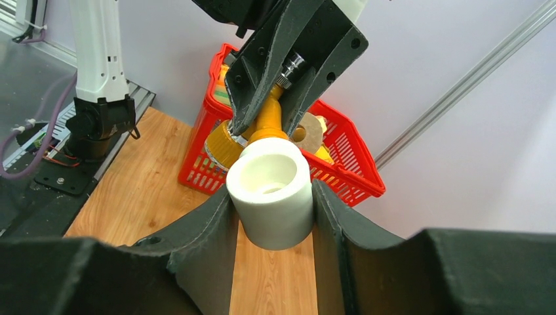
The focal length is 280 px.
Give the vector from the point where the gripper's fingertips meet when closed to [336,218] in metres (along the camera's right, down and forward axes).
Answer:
(0.026, 0.003, -0.056)

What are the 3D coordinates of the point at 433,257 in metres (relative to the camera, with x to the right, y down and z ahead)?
(0.020, 0.013, 0.036)

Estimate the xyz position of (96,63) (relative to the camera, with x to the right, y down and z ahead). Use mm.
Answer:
(-267, -138, 417)

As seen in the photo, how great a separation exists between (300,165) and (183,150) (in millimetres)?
640

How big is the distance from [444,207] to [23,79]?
100.4cm

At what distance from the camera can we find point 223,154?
0.719ft

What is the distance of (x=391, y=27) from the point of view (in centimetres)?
71.3

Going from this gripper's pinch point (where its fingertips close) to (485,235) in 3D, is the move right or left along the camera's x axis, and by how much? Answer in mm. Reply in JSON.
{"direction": "right", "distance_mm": 32}

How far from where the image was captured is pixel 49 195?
0.447 m

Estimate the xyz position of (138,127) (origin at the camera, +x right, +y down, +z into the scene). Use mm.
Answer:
(-328, -68, 673)

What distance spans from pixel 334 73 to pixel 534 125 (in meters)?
0.669

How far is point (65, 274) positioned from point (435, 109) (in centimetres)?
96.9

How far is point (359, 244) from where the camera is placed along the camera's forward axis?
0.066 meters

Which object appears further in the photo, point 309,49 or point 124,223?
point 124,223

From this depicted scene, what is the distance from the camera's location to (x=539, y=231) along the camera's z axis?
53.5 centimetres

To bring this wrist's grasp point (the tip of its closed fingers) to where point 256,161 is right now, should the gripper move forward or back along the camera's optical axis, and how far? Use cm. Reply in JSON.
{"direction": "back", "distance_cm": 2.6}

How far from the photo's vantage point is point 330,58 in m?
0.213

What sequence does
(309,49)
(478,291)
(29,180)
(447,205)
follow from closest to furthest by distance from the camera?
(478,291)
(309,49)
(29,180)
(447,205)

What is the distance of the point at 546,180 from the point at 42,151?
0.956m

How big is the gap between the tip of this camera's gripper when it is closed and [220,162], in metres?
0.083

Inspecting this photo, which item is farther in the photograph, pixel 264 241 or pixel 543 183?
pixel 543 183

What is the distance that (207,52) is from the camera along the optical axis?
73.0 cm

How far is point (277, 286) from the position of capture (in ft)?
1.917

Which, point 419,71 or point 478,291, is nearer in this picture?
point 478,291

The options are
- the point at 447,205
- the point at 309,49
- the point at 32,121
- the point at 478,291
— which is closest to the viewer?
the point at 478,291

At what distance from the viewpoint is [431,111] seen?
85.2cm

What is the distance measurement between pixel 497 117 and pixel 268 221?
0.820 metres
